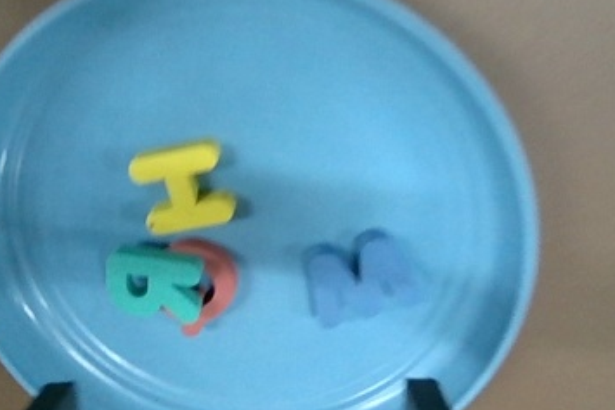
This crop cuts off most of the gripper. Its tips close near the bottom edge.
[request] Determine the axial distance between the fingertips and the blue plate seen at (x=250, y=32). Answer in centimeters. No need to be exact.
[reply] About 6 cm along the axis.
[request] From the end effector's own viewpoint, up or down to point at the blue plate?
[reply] I'd say up.
